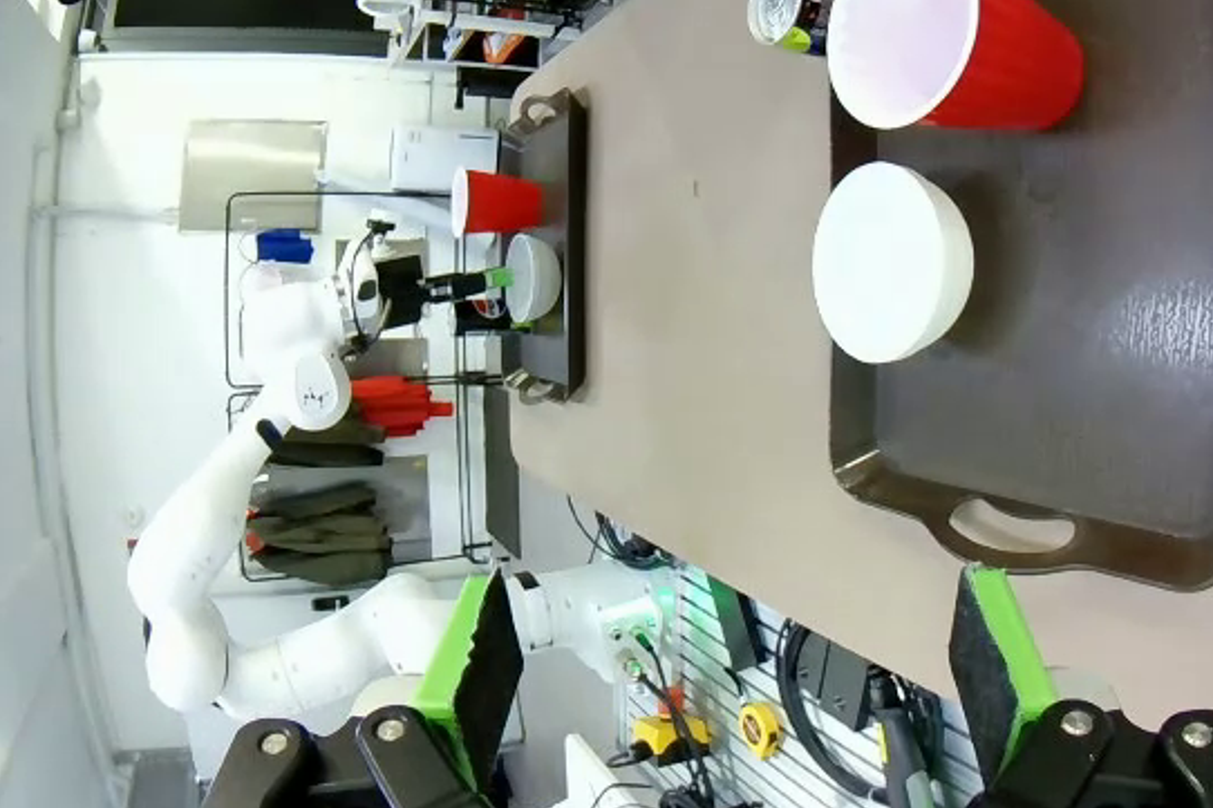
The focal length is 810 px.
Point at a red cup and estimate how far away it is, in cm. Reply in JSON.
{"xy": [938, 41], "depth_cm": 33.5}
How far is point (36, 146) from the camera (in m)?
2.931
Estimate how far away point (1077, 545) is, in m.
0.382
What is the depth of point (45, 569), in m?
2.948
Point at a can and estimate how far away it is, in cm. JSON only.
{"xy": [788, 7], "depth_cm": 47.4}
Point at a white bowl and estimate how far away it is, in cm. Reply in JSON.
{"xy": [894, 254], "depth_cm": 43.2}
